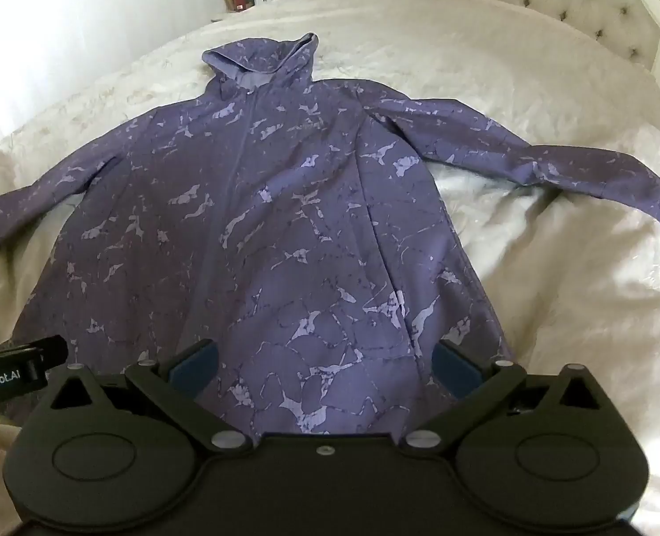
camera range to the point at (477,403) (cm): 6.8
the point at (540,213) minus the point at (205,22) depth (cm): -103.3
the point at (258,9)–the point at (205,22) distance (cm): 68.1
